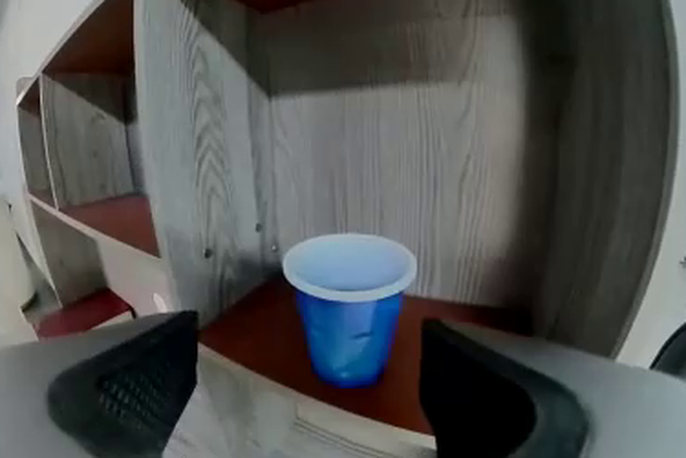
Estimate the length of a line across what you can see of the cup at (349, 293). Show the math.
True size ≈ 9.5 cm
Edges: (349, 233), (349, 387)
Size in pixels = 387 - 233 = 154 px
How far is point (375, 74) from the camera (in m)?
0.21
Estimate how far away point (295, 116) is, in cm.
25.9
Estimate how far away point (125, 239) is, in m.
0.22
